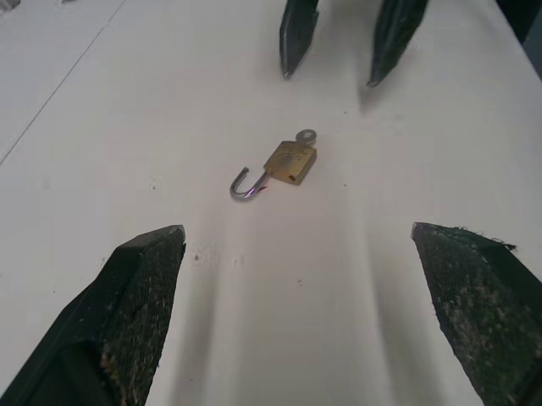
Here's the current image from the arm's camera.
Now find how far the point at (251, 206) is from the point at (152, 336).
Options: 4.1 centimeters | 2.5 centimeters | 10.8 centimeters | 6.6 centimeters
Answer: 10.8 centimeters
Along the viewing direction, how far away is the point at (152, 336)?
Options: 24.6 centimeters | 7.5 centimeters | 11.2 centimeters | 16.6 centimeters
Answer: 7.5 centimeters
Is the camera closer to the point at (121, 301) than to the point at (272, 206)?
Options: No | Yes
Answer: Yes
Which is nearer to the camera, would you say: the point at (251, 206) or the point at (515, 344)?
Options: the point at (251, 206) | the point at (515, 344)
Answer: the point at (515, 344)
